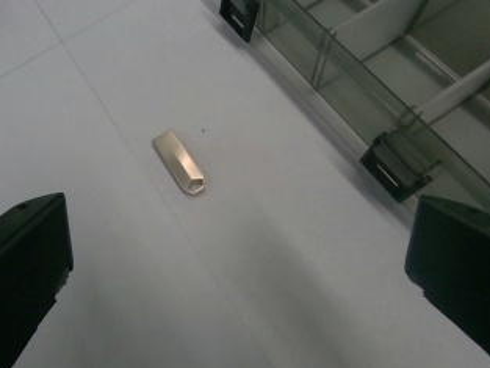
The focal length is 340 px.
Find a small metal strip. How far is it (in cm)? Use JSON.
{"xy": [176, 157], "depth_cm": 17.6}
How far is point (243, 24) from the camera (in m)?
0.187
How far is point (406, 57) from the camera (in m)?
0.182
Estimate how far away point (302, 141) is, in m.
0.173
